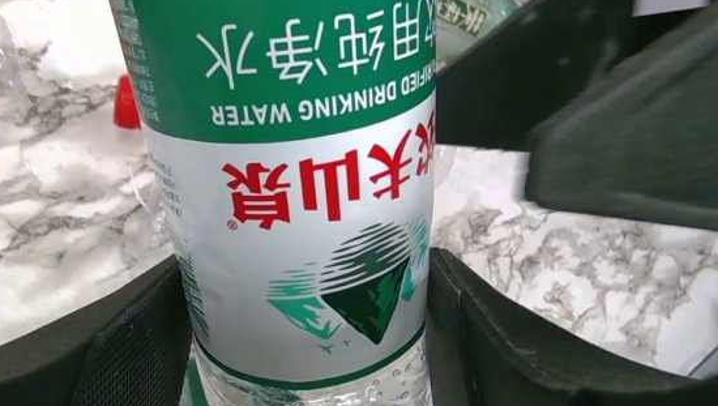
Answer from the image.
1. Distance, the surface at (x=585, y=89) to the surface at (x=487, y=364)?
5.2 inches
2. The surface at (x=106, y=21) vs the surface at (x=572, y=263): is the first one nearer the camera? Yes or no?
Yes
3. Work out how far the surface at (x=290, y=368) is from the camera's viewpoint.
4.5 inches
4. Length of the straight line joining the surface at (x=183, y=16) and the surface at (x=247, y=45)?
0.4 inches
